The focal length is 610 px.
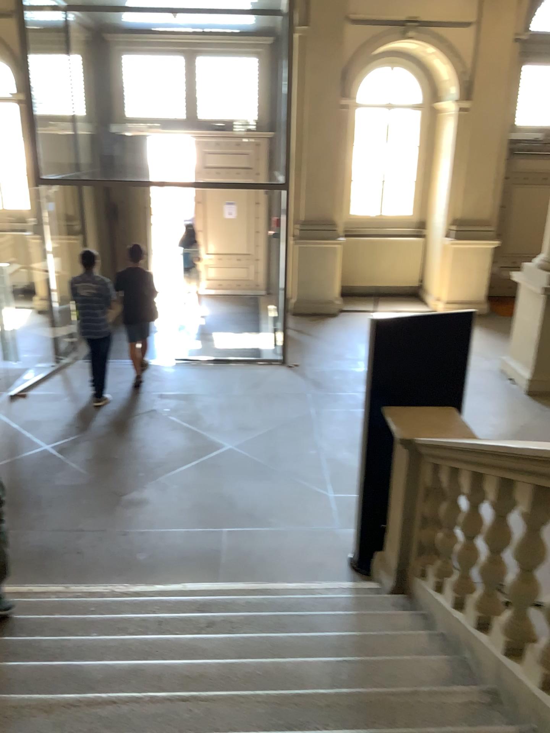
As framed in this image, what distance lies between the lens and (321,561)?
4312mm

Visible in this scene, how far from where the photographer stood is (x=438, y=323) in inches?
153

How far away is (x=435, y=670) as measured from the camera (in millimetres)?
2611

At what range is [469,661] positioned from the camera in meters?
2.65

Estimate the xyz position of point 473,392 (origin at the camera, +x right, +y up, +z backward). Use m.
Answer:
(1.34, -0.23, -4.12)

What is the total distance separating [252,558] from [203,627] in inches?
48.8

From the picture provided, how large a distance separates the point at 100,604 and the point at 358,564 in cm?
177

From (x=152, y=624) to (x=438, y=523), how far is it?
5.30 ft

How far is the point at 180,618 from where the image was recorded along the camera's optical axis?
3254 mm

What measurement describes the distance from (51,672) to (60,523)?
2.37 meters

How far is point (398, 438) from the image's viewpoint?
3.56 m

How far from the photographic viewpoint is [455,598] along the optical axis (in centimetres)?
309

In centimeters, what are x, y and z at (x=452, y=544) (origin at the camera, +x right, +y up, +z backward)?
(92, -96, -317)

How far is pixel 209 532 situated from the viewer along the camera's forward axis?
4656 mm

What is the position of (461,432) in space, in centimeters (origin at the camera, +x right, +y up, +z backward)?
(105, -41, -343)

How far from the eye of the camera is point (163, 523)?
4793mm

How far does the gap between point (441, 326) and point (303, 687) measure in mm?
2303
